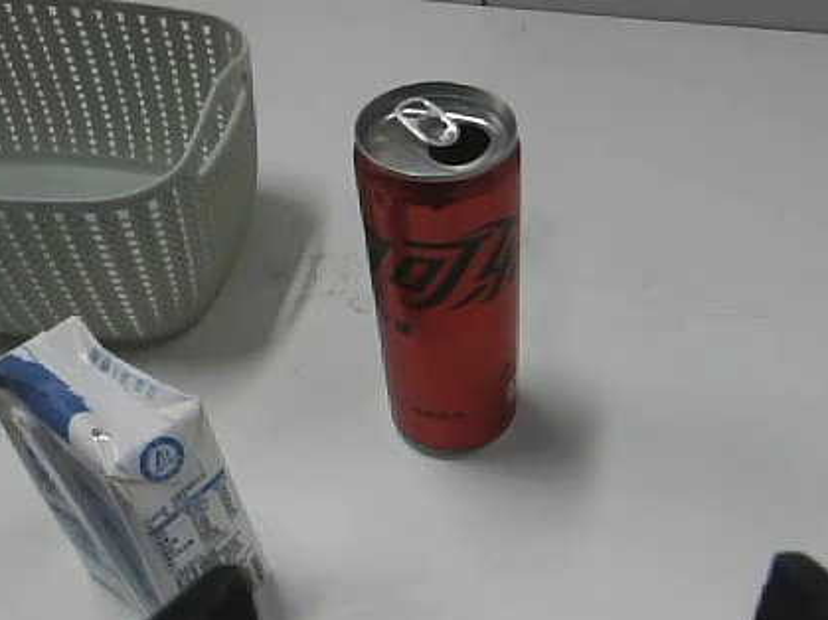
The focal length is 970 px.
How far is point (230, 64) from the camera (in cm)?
42.8
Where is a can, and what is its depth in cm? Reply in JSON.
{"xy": [433, 143], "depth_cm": 30.3}
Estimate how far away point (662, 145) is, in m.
0.55
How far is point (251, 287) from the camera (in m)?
0.47
